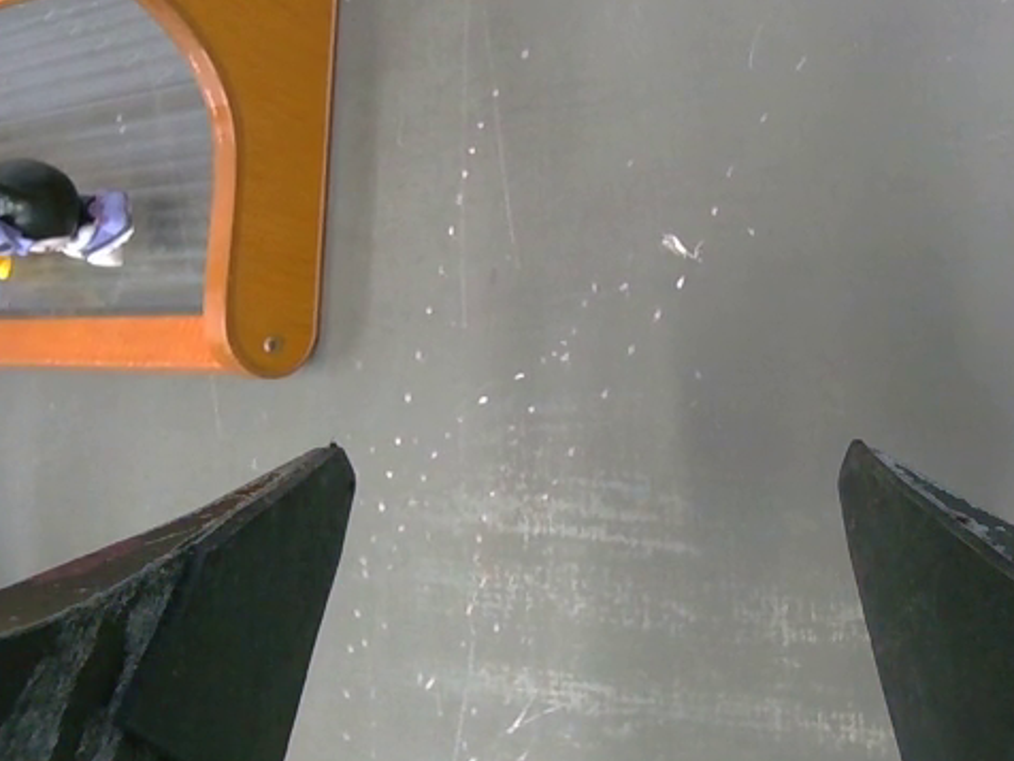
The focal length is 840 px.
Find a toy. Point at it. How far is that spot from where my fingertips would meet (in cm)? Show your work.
Where the fingertips would meet: at (594, 466), depth ≈ 14.9 cm
Toy: at (22, 207), depth ≈ 28.8 cm
Forward = object depth - fingertip depth = 28.8 - 14.9 = 13.9 cm
Right of the fingertips ≈ -20.3 cm
Down from the fingertips ≈ -7.1 cm
Total distance = sqrt(forward^2 + right^2 + down^2) = sqrt(13.9^2 + (-20.3)^2 + (-7.1)^2) = 25.6 cm
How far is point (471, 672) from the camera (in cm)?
26.7
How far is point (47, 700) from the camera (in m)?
0.069
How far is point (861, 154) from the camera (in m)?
0.224
